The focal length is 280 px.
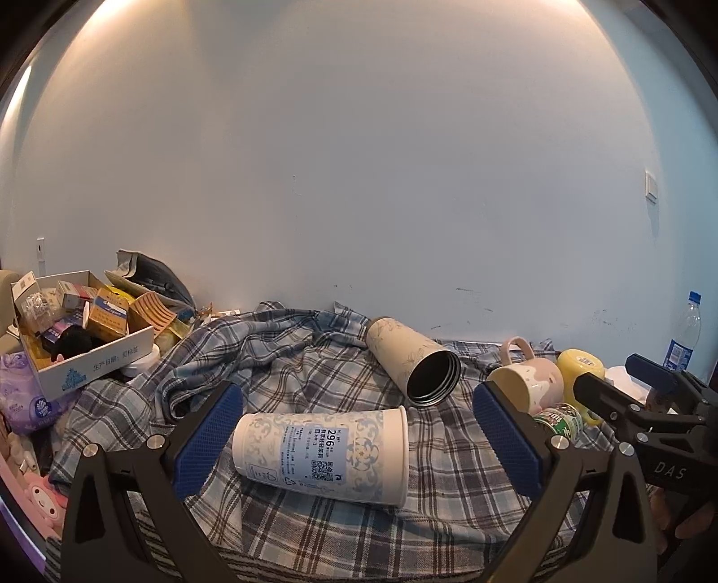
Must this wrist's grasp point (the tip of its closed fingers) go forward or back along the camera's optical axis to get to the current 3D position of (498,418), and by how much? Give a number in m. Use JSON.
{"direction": "back", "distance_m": 0.045}

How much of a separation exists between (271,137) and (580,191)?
710mm

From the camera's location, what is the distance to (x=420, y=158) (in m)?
0.47

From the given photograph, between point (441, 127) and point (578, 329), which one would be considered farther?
point (578, 329)

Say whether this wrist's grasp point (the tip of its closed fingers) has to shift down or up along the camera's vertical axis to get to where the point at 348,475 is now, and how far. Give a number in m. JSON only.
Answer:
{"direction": "down", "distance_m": 0.086}

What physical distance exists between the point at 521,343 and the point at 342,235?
1.191ft

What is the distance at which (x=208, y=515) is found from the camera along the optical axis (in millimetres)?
148

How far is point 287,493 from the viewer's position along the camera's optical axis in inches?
7.67

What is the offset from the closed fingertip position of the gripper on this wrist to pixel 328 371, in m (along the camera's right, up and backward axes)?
(-0.044, -0.067, -0.264)

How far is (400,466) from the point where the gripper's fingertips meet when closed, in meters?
0.09

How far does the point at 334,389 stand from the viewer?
365 millimetres

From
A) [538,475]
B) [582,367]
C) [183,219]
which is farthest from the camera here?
[183,219]

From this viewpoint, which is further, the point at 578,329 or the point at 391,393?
the point at 578,329

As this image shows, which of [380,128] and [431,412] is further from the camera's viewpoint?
[380,128]

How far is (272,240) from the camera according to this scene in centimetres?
51.2

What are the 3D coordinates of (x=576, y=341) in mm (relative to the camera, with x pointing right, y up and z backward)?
(603, -108, -582)

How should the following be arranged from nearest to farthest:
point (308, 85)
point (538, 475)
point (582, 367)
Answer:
point (538, 475)
point (582, 367)
point (308, 85)

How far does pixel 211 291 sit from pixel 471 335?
0.58 m

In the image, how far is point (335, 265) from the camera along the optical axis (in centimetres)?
52.9

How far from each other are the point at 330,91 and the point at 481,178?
1.133 ft

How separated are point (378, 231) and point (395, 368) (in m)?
0.27

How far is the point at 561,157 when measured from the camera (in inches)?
17.46

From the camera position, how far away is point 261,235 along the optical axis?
509mm

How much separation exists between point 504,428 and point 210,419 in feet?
0.33

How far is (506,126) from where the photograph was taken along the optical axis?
0.43 meters

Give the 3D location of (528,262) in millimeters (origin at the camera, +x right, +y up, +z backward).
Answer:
(375, 89, -523)

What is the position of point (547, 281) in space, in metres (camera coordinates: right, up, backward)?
(0.440, 0.049, -0.535)
